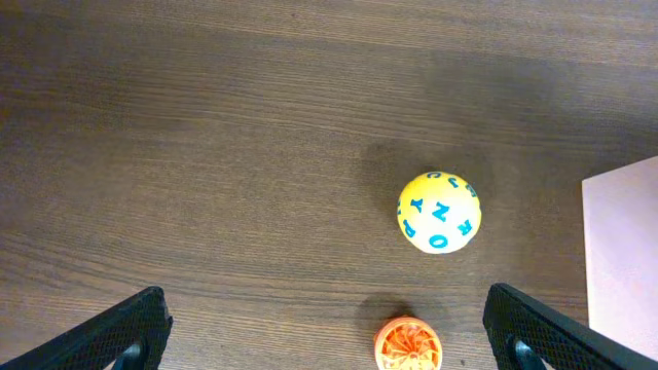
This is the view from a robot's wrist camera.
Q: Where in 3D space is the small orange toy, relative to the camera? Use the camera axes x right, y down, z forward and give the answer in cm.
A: (6.0, 12.3, 25.8)
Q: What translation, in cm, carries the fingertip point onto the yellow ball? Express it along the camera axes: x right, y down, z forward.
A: (8.1, -1.3, 14.9)
